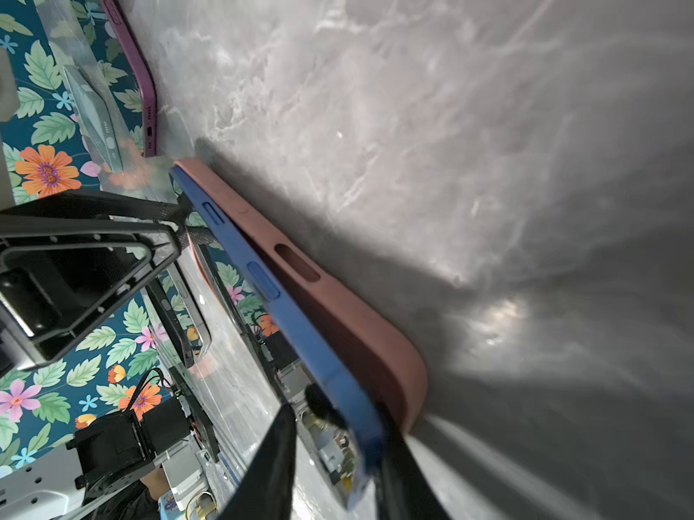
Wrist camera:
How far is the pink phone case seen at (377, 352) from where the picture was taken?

It's roughly 7.9 cm from the lens.

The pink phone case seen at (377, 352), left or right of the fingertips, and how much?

I'd say 1.4 cm right.

